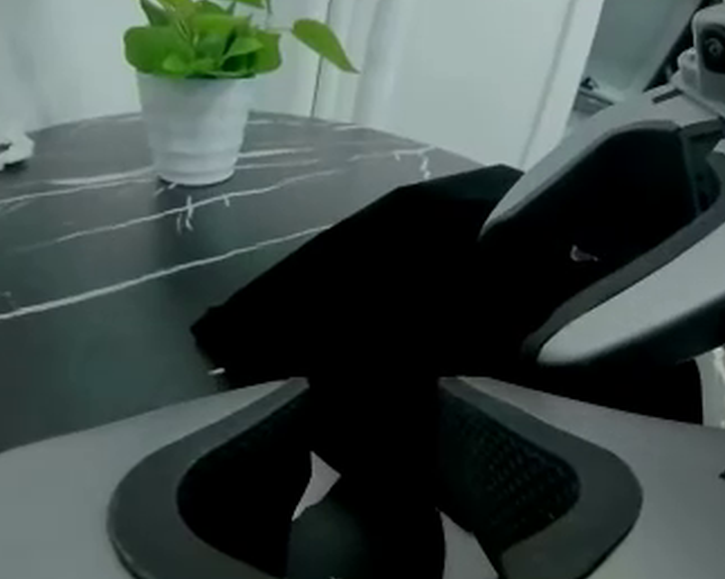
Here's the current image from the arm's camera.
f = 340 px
Which is nearer to the camera, would you say: the spot at (81, 79) or the spot at (236, 405)? Reply in plain English.
The closer one is the spot at (236, 405).

Distance of the spot at (187, 297) from the lens? Roughly is fine. Reply in plain English.
About 18 cm.

distance from camera to the spot at (205, 313)? Roughly is fine. Reply in plain English.
18 cm, roughly.

How much distance separates the camera from the spot at (236, 37)? Roughly is fine. Reply in plain English.
Around 21 cm.

I'd like to know the distance between the spot at (236, 405) and the spot at (521, 205). Roughly is fine. Reply in plain English.
I get 13 cm.

From the camera, how far is the spot at (566, 160)? Roughly is fine. Reply in plain English.
About 13 cm from the camera.

